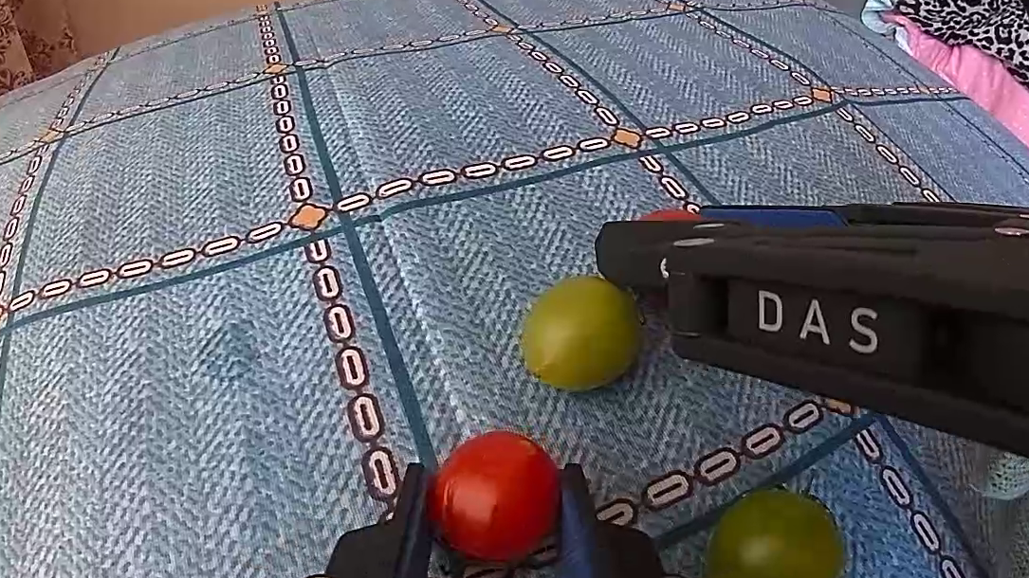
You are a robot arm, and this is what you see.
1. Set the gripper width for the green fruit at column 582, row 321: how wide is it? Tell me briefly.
Around 2.8 cm, I'd say.
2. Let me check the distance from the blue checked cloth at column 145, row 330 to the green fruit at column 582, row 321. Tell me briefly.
roughly 12.8 cm
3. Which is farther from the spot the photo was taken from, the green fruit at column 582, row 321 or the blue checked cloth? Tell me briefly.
The farther one is the blue checked cloth.
